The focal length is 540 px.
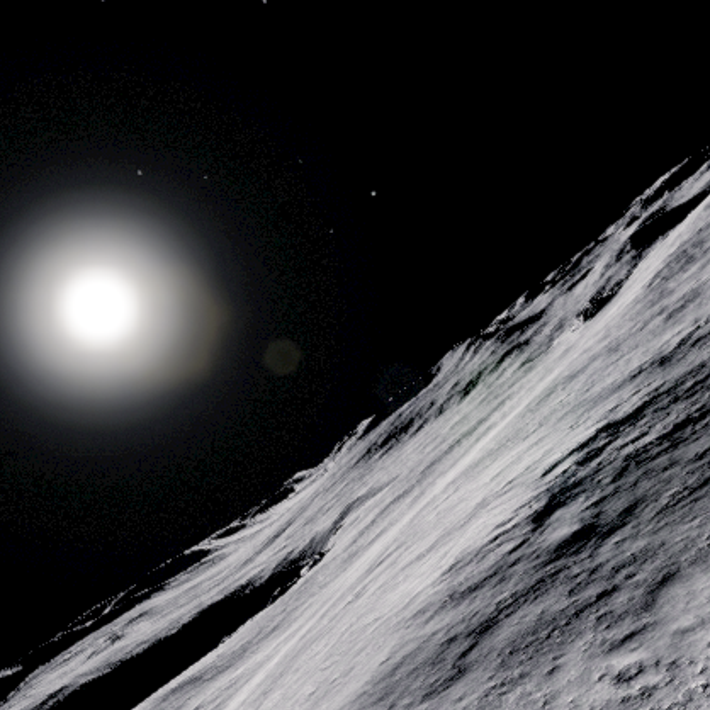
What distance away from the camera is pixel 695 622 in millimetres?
8487

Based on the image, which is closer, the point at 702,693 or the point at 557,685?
the point at 702,693

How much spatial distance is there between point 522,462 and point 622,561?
1537 cm

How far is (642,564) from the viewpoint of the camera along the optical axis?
11.2 m

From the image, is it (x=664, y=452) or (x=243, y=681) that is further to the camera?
(x=243, y=681)

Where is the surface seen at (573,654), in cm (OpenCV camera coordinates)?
(382, 530, 956)

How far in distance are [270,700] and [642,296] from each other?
6144 cm

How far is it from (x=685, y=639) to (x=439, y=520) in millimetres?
20544

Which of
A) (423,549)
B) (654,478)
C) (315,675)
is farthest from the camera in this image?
(423,549)

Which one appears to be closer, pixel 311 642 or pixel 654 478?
pixel 654 478

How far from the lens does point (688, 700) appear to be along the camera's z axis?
701 cm

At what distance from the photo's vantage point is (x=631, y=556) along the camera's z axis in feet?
38.9

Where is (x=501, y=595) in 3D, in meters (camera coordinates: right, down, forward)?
(3.69, 6.13, 13.74)

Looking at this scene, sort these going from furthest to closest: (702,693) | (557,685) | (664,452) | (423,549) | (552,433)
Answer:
(552,433) → (423,549) → (664,452) → (557,685) → (702,693)

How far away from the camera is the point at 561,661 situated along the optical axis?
9.57 meters

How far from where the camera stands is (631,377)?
30.3m

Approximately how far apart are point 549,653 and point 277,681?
1900 cm

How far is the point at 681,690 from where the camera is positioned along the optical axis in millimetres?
7245

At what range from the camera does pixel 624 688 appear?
7.93 meters

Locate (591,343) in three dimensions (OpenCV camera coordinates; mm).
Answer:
(26423, -1015, 62217)

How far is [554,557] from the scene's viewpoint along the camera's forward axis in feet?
45.9

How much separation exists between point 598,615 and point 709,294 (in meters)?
35.9

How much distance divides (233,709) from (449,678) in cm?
2585
